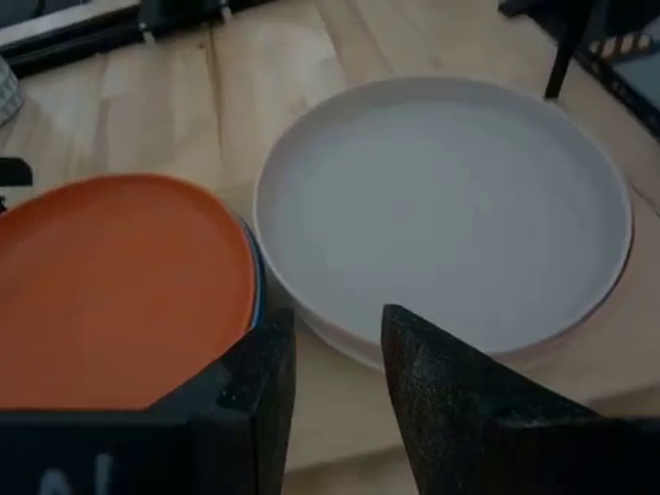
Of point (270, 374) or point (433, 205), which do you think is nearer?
point (270, 374)

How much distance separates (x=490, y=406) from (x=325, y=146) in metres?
0.24

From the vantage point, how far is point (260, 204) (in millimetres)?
248

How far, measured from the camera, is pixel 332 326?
206mm

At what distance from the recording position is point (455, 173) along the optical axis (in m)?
0.28

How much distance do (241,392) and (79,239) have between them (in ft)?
0.84

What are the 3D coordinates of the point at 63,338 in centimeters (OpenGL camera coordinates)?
(-14.5, -5.0, -23.3)

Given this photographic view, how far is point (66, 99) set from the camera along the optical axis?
54.2cm

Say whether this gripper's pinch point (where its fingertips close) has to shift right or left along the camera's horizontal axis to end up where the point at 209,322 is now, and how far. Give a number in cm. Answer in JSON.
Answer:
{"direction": "left", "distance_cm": 6.6}

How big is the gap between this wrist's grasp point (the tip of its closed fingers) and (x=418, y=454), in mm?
34

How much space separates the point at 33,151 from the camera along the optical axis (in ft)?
1.58

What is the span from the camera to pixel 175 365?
0.21 metres

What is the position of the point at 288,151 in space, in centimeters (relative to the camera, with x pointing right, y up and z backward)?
(-2.6, 5.9, -27.4)

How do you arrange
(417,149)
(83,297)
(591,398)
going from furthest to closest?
(417,149) → (83,297) → (591,398)

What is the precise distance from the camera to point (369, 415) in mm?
217

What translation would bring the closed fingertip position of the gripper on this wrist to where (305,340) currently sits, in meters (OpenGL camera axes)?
(-0.018, -0.031, -0.136)

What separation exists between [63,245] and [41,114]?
360 millimetres

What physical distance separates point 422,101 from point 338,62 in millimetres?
226

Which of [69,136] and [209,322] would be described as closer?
[209,322]

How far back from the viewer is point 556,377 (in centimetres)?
21.6

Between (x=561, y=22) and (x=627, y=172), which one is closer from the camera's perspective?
(x=627, y=172)

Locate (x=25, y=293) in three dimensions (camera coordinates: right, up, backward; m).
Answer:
(-0.181, -0.027, -0.252)

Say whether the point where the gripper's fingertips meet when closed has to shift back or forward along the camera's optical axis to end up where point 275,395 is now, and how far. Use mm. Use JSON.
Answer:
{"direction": "back", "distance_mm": 35}

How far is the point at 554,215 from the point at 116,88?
513mm

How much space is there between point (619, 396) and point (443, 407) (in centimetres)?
18.7

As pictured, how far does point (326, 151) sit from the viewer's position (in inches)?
11.31

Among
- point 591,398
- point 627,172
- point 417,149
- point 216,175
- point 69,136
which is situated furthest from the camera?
point 69,136
